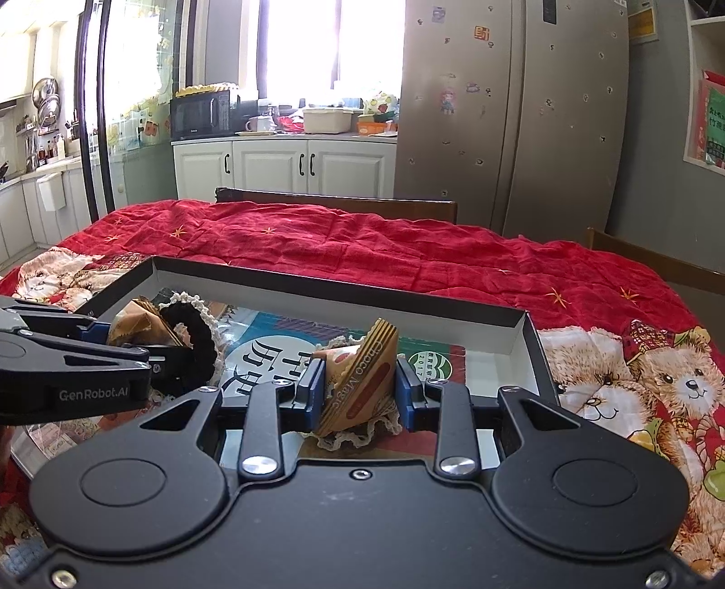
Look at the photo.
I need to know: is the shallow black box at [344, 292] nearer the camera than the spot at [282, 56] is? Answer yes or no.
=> yes
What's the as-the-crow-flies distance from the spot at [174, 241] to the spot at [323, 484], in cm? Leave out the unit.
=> 42
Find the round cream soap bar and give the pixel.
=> not in view
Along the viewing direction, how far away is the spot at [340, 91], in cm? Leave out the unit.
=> 179
